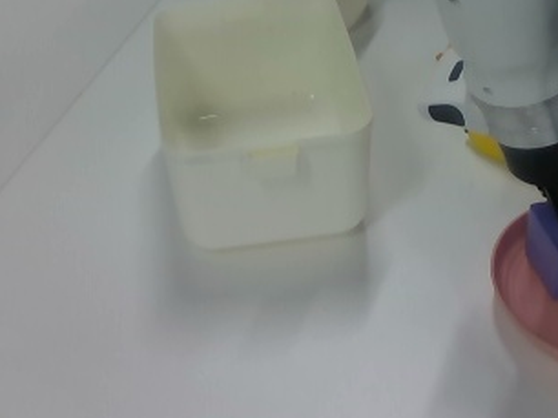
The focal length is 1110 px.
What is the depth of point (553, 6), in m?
0.73
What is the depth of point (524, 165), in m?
0.83
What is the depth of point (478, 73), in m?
0.78
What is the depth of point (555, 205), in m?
0.88
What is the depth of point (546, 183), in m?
0.84
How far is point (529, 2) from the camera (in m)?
0.71
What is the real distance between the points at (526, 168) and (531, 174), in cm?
0.7
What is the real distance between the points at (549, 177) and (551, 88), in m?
0.10
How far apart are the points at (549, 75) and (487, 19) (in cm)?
7.3
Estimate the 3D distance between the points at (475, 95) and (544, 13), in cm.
9.9
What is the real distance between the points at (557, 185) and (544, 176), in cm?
1.4
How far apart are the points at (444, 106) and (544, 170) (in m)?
0.09
